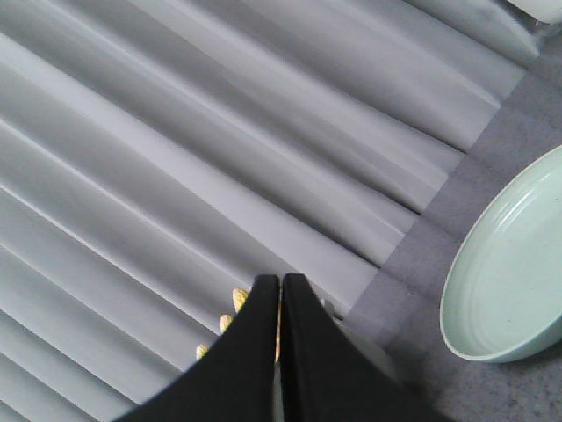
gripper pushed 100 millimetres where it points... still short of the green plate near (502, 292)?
yes
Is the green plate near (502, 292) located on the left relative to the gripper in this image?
no
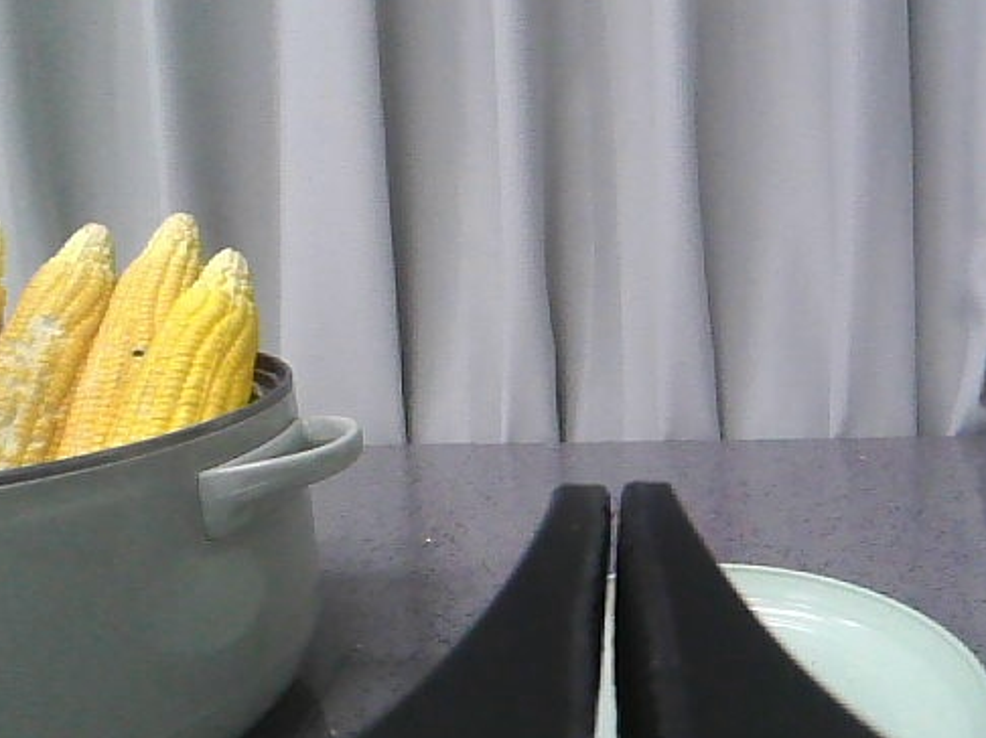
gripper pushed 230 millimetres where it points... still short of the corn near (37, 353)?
yes
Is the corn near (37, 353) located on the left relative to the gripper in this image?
yes
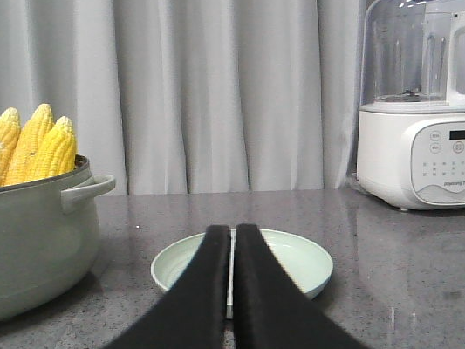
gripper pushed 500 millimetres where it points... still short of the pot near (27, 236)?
no
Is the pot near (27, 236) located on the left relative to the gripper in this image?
yes
